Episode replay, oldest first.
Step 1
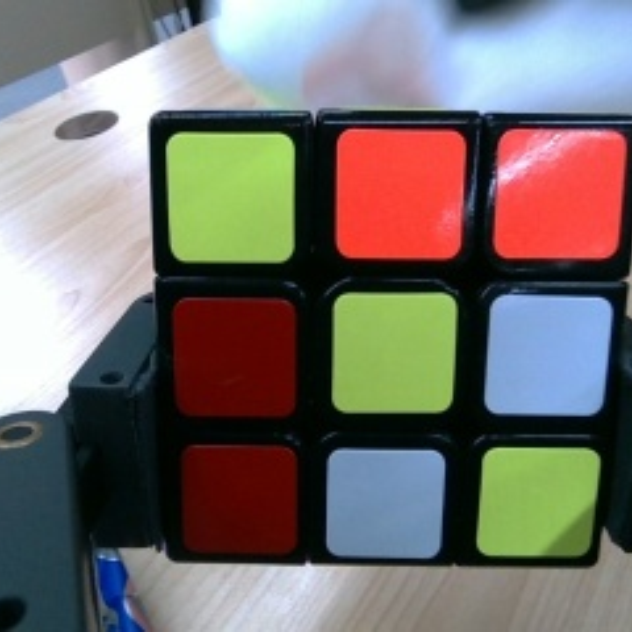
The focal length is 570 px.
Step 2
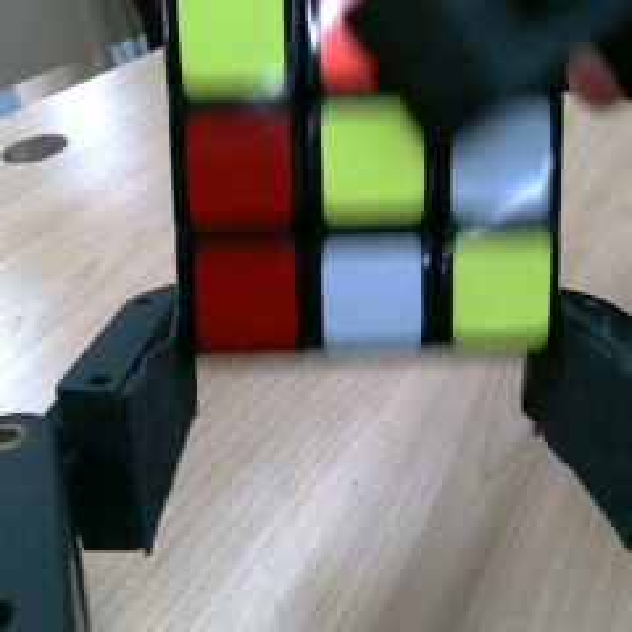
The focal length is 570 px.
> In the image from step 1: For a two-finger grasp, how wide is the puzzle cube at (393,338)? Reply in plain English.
The puzzle cube at (393,338): about 6.3 centimeters.
